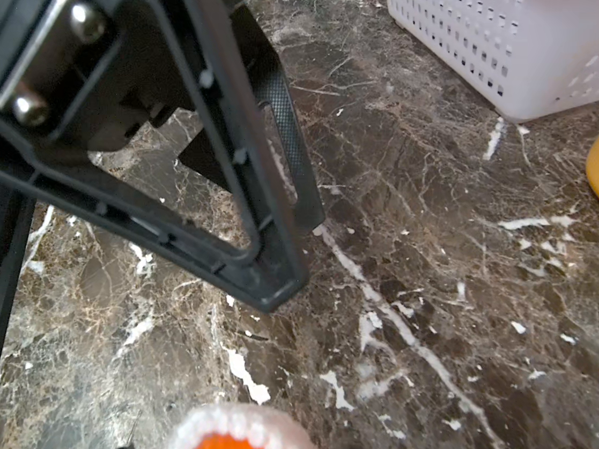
- Distance from camera to pixel (x=453, y=279): does it exceed 100 mm?
A: No
B: Yes
- B
- Estimate the distance that separates pixel (x=316, y=38) and pixel (x=314, y=434).
A: 521 mm
B: 775 mm
C: 236 mm
D: 351 mm
- D
- depth of pixel (x=545, y=97)
A: 271 mm
B: 164 mm
- A
- I want to know how far pixel (x=194, y=309) is from the camera.
A: 196 mm
B: 90 mm
- A
